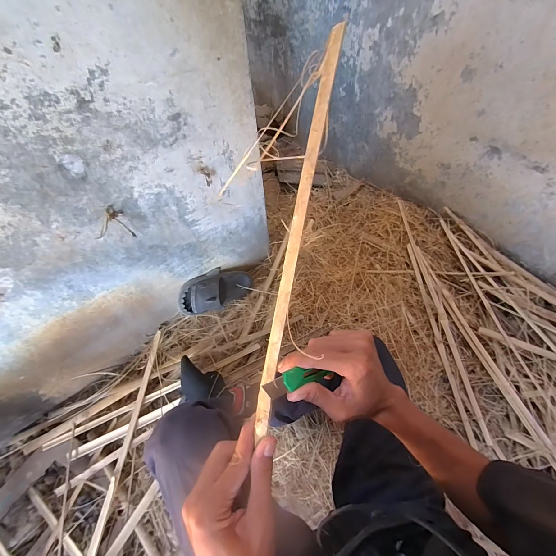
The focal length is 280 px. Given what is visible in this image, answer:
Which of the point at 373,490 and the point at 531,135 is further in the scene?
the point at 531,135

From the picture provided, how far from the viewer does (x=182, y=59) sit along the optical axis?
1.801 ft

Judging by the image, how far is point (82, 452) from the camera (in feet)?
2.742

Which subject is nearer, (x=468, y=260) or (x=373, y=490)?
(x=373, y=490)

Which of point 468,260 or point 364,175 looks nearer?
point 468,260

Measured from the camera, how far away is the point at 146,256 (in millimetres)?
795

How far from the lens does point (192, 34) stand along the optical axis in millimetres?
531

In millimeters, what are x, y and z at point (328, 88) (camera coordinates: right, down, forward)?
(51, -193, 289)

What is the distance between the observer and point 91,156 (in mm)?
562

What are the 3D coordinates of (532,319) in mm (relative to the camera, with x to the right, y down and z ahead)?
(834, 137, 928)

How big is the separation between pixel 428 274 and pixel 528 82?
0.613 meters

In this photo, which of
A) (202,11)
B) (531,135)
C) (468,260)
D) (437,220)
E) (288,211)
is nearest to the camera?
(202,11)

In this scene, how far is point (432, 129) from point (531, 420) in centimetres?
100.7

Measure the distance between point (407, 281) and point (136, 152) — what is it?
3.092 feet

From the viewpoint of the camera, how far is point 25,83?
44.2 cm

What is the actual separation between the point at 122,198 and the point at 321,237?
2.156 feet

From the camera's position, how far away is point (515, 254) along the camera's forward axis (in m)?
1.067

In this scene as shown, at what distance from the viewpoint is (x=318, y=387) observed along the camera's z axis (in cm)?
30.0

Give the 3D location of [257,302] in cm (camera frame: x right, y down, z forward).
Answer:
(-7.9, 9.1, 107.3)

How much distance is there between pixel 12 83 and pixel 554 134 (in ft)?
4.177

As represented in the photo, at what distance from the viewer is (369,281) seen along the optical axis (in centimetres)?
106.5

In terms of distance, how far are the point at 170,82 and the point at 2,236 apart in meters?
0.447

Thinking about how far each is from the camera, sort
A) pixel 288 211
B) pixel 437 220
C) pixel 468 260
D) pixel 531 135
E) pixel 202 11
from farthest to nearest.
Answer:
pixel 288 211
pixel 437 220
pixel 468 260
pixel 531 135
pixel 202 11
